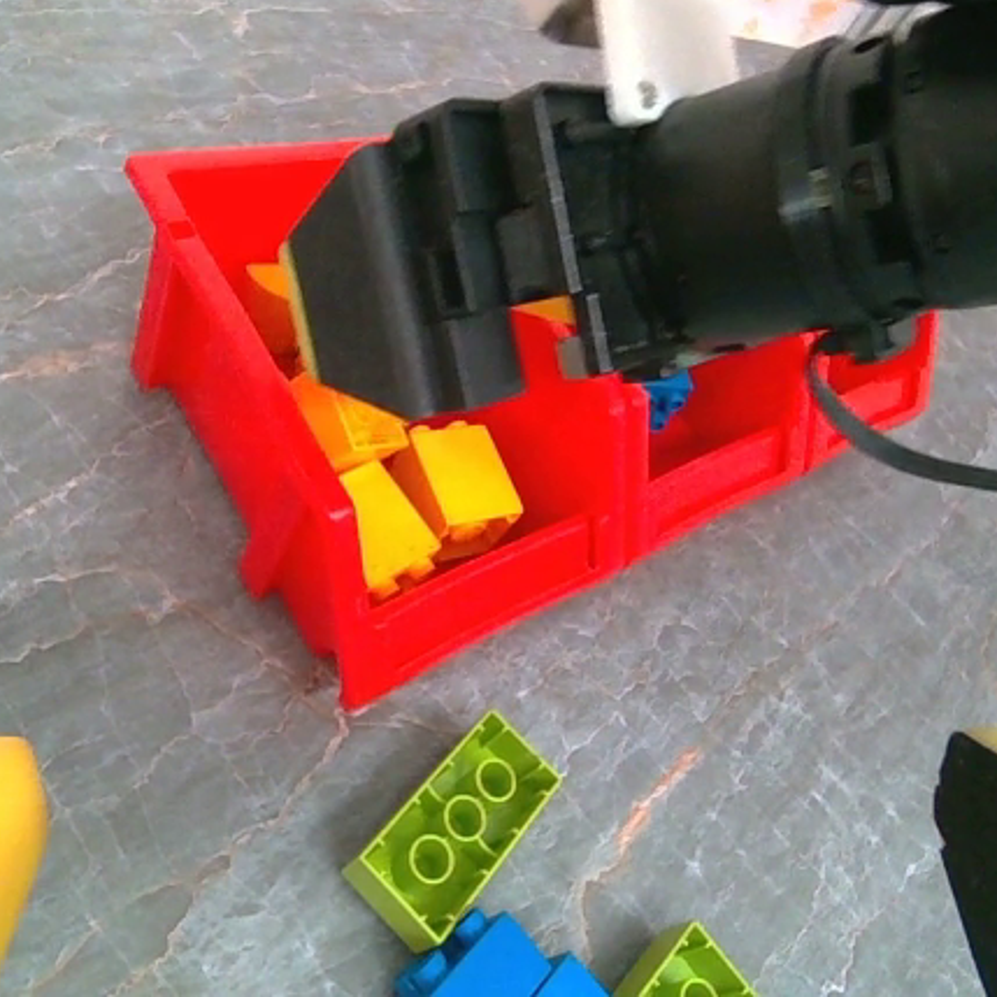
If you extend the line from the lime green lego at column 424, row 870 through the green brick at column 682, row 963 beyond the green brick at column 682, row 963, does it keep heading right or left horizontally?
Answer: right
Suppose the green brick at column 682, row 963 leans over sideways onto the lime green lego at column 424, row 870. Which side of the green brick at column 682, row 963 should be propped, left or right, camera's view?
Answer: left
